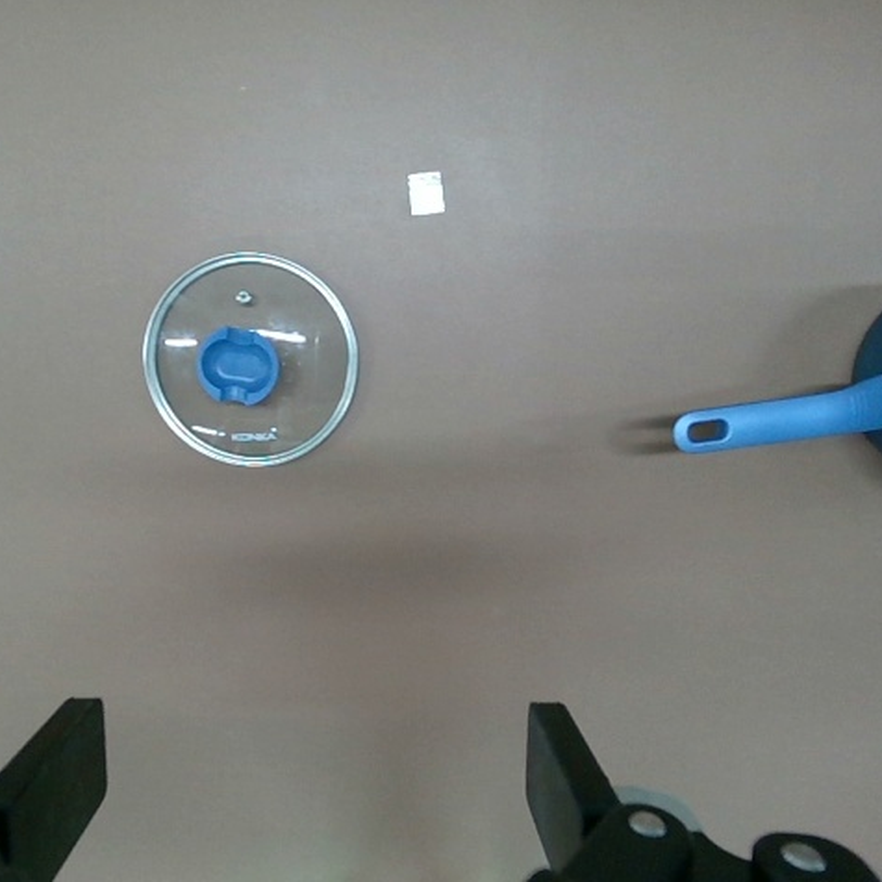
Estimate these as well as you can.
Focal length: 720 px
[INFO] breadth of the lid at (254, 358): 6.7 inches
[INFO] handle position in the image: (775, 419)
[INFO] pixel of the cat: No cat in this image
